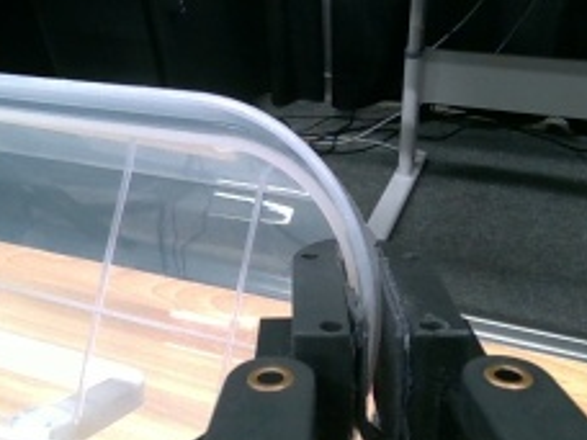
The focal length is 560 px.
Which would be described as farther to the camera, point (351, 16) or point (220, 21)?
point (351, 16)

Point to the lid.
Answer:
[86,196]

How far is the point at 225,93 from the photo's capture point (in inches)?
73.22

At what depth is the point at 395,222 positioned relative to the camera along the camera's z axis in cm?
154.2

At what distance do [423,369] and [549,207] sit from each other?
163.6 centimetres

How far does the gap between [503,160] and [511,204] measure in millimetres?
236

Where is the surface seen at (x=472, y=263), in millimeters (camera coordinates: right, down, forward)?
(453, 111, 1397)

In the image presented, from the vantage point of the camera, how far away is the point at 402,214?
1570mm

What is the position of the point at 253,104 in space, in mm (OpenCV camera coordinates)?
(-144, -424, 2092)

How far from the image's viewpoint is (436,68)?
1480 millimetres

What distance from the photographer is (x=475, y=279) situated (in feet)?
4.440

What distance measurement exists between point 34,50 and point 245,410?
1515 mm

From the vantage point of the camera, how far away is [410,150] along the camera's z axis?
1615mm

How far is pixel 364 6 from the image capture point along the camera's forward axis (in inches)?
71.40

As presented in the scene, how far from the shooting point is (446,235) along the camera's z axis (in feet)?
4.873

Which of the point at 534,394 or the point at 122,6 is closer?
the point at 534,394

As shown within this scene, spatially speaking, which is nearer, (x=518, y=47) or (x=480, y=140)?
(x=518, y=47)

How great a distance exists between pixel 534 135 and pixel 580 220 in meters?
0.462
